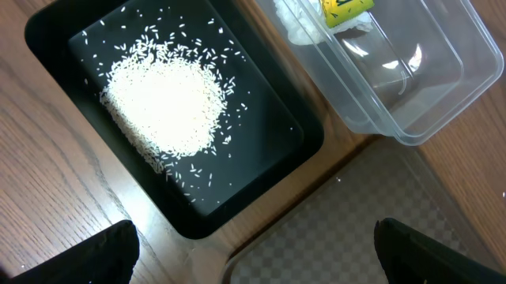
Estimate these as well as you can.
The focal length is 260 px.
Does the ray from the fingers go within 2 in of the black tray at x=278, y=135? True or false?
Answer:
false
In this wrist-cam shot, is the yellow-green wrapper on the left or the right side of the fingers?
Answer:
right
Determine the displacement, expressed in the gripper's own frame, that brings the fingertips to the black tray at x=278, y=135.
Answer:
right 1.1 in / down 2.2 in / forward 8.3 in
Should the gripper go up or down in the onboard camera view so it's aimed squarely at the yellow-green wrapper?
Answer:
up
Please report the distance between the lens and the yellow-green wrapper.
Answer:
10.8 in
